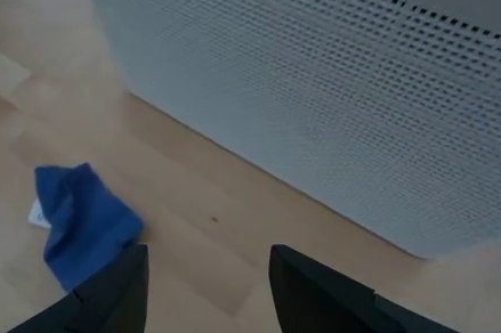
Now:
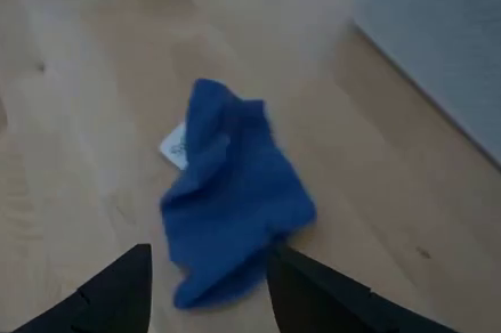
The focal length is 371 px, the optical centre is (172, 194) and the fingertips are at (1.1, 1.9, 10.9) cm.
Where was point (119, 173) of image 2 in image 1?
[5, 249]
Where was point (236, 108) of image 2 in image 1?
[70, 174]
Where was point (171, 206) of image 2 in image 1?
[53, 254]
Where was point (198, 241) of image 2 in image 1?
[77, 272]
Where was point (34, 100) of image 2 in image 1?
out of view
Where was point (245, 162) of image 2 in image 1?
[89, 206]
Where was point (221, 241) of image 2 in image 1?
[93, 263]
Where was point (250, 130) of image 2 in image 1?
[85, 184]
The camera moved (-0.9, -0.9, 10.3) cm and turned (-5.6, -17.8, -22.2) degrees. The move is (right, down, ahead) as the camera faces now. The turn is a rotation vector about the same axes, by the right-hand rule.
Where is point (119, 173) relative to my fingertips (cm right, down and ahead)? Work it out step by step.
In image 1: (5, 249)
Lens distortion: small
Corrected for the turn = (5, 249) rotated by (5.6, 17.8, 22.2) degrees = (127, 170)
Shift in x = 127 - 119 = 8 px, too small to triangulate
Estimated depth ≈ 24.4 cm
Right of the camera = (x - centre x) * depth / focal length = (119 - 172) * 24.4 / 371 = -3.5 cm
Down from the camera = (y - centre y) * depth / focal length = (173 - 194) * 24.4 / 371 = -1.4 cm
From the fingertips = (right, down, depth) - fingertips = (-3.5, -1.4, 24.4) - (1.1, 1.9, 10.9) = (-4.6, -3.3, 13.5) cm
Between the fingers? no
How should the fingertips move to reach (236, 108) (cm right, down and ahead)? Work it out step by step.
In image 1: (70, 174)
Lens distortion: small
Corrected for the turn = (70, 174) rotated by (5.6, 17.8, 22.2) degrees = (206, 124)
Shift in x = 206 - 236 = -30 px
Pixels from centre = 206 - 172 = 34 px
Depth = (focal length * move right - pixels from centre * move ahead) / shift = (371 * (-0.9) - 34 * 10.3) / (-30) = (-333.9 - 350.2) / (-30) = -684.1 / (-30) = 22.8 cm
Right of the camera = (x - centre x) * depth / focal length = (236 - 172) * 22.8 / 371 = 3.9 cm
Down from the camera = (y - centre y) * depth / focal length = (108 - 194) * 22.8 / 371 = -5.3 cm
From the fingertips = (right, down, depth) - fingertips = (3.9, -5.3, 22.8) - (1.1, 1.9, 10.9) = (2.8, -7.2, 11.9) cm
Between the fingers? no
